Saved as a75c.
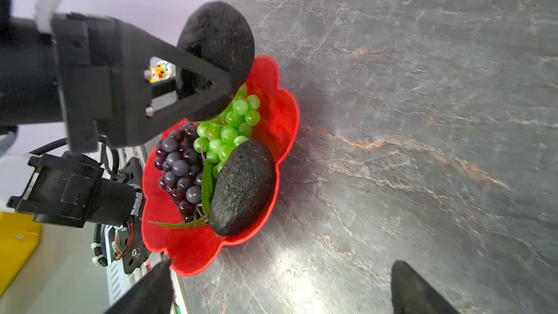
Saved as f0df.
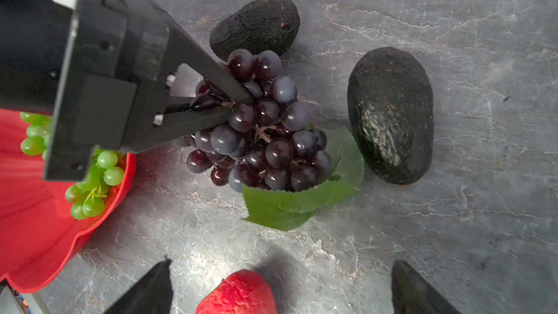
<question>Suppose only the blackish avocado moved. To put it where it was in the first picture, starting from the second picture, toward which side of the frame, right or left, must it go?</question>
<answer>left</answer>
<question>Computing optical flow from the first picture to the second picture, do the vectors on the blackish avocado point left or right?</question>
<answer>right</answer>
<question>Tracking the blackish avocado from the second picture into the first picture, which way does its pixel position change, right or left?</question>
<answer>left</answer>
